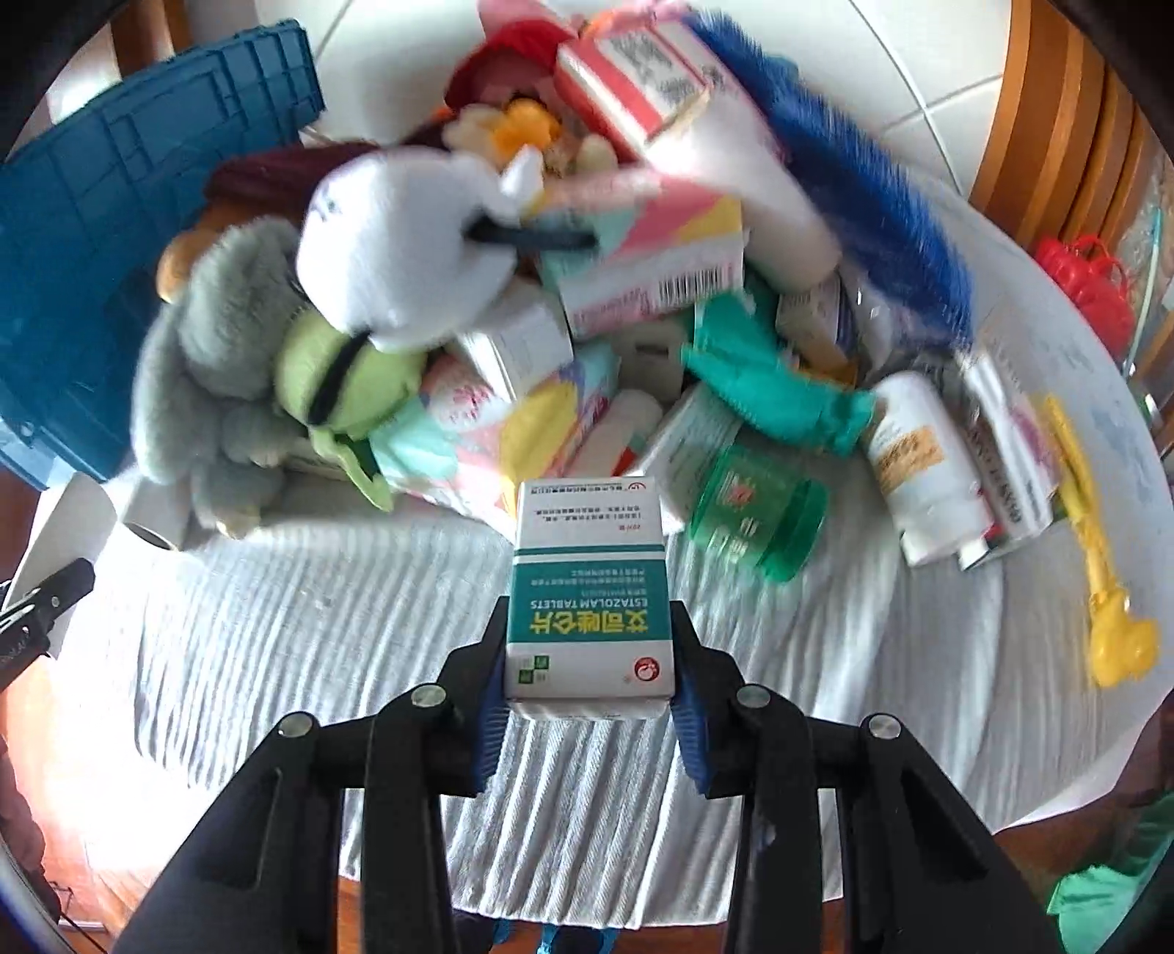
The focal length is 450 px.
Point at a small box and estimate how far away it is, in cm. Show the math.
Location: (588, 637)
Opposite edges: (511, 598), (668, 598)
Size in pixels = 668 − 511 = 157 px
True size ≈ 3.5 cm
Depth = focal length × true size ÷ size in pixels = 450 × 3.5 ÷ 157 = 10.0 cm
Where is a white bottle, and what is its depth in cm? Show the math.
Location: (613, 445)
Opposite edges: (595, 427), (638, 456)
Size in pixels = √((638 − 595)² + (456 − 427)²) = 52 px
True size ≈ 1.8 cm
Depth = focal length × true size ÷ size in pixels = 450 × 1.8 ÷ 52 = 15.6 cm
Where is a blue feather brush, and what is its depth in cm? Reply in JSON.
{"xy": [919, 249], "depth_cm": 14.6}
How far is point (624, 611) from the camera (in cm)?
9.6
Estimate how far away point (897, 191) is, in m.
0.14
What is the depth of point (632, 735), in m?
0.11
